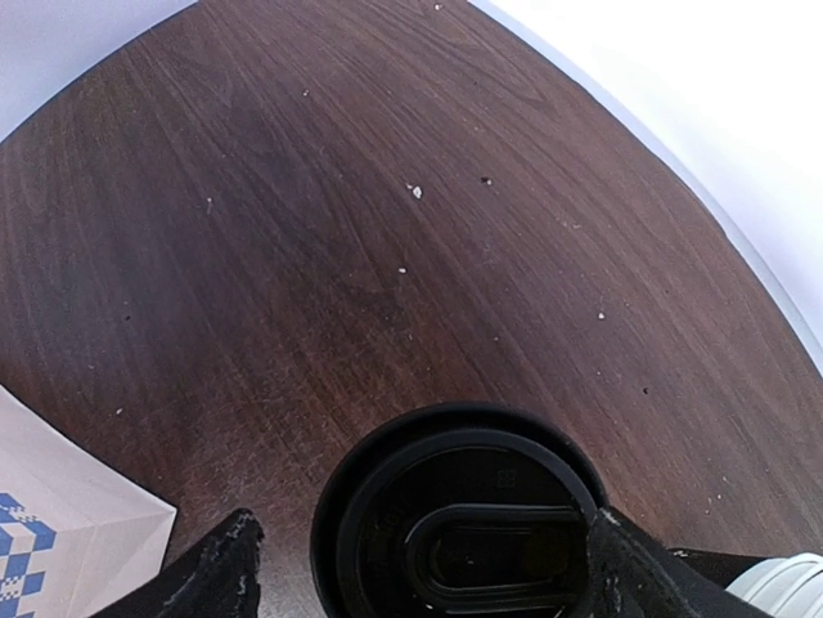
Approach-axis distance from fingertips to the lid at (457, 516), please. Approx. 12 mm.
